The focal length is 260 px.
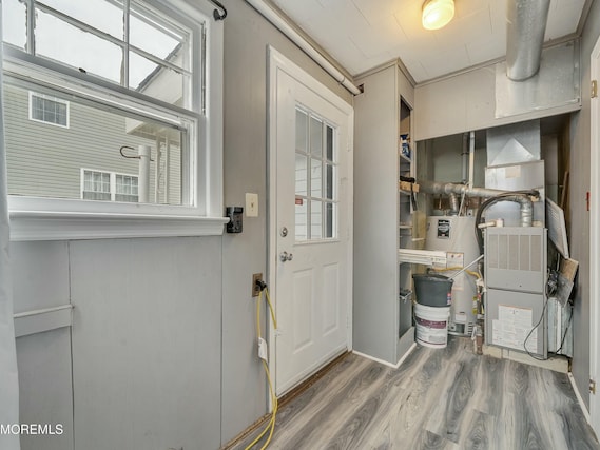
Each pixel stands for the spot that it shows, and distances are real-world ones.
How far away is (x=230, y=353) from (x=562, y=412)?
2041 mm

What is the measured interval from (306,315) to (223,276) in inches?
32.4

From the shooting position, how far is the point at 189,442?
47.3 inches

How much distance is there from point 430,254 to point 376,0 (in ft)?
6.05

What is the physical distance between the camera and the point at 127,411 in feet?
3.32

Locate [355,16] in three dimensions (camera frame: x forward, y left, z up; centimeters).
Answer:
(167, -36, 134)

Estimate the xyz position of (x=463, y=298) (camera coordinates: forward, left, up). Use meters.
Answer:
(2.67, -1.66, -0.75)

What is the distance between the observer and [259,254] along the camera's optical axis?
156cm

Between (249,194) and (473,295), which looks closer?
(249,194)

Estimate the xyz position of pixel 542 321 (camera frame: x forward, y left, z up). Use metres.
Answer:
(2.14, -1.96, -0.78)

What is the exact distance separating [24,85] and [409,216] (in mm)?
2755

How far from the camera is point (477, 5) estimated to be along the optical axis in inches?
63.1

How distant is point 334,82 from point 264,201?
130cm

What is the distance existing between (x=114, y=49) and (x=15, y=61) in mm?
330

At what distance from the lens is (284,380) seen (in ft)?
5.69

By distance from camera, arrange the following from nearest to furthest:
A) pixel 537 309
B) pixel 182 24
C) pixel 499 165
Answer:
1. pixel 182 24
2. pixel 537 309
3. pixel 499 165

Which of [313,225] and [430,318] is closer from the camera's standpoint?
[313,225]

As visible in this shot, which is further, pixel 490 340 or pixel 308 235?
pixel 490 340

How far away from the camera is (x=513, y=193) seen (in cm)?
237

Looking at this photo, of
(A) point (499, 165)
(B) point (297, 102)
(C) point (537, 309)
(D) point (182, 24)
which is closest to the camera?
(D) point (182, 24)

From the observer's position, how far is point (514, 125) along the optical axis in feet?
8.30

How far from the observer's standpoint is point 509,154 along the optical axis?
2532 millimetres

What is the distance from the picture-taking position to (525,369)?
2.11 metres
